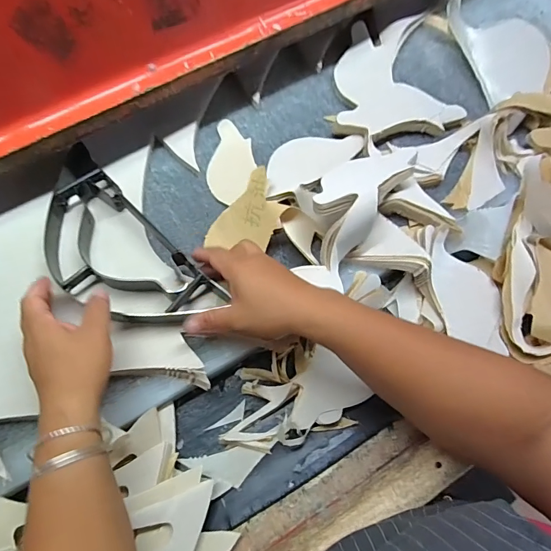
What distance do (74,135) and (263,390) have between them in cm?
34.2

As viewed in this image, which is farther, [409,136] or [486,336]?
[409,136]

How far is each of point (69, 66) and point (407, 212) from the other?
1.274 feet

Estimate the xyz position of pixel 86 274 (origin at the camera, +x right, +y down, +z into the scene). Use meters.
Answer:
(-0.200, 0.000, 0.413)

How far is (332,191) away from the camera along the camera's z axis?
1.453 feet

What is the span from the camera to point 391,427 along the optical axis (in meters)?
0.420

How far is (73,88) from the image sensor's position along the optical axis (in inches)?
16.33

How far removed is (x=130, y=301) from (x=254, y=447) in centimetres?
20.8

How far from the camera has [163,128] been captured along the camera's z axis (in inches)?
20.32

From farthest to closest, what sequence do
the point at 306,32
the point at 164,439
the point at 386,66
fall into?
1. the point at 386,66
2. the point at 306,32
3. the point at 164,439

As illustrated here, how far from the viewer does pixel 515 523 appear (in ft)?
0.738

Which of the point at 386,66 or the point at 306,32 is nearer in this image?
the point at 306,32

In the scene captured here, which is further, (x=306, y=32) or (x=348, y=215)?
(x=306, y=32)

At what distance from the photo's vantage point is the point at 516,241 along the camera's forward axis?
1.586 ft

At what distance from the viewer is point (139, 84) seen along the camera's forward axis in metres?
0.442

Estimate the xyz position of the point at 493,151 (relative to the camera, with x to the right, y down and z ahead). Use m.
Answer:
(0.267, -0.149, 0.531)

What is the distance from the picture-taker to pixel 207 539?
1.149 feet

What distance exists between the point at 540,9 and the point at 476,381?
2.012 feet

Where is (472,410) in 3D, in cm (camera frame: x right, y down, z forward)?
(15.4, 10.8, 31.3)

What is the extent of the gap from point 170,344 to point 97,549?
0.660 feet

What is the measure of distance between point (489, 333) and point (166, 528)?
388mm

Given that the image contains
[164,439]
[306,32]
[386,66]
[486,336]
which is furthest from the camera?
[386,66]

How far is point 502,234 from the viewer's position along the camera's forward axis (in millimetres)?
488
